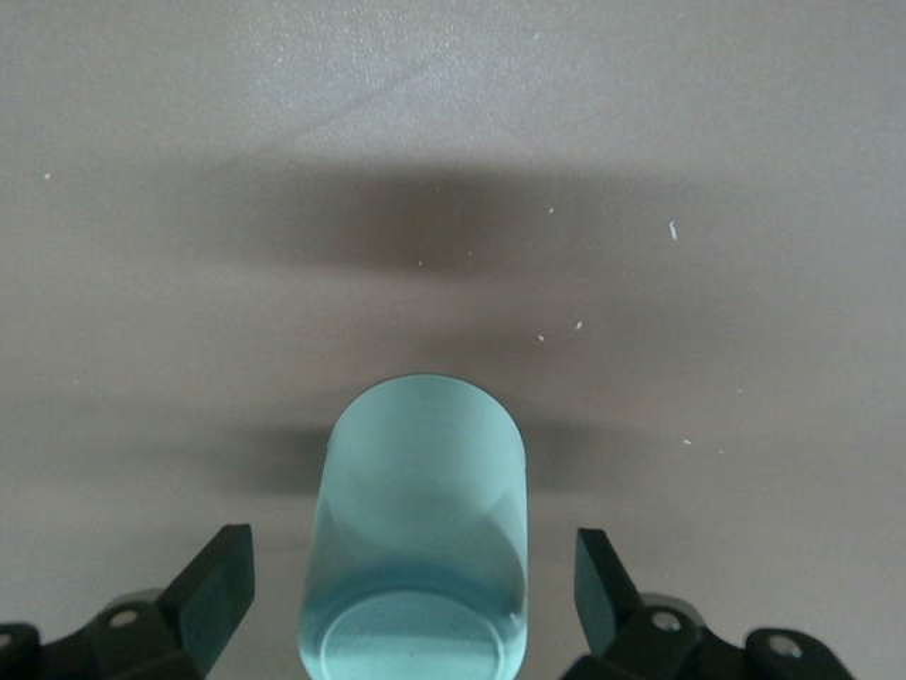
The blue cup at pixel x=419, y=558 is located 0.05 m from the end effector's fingertips.
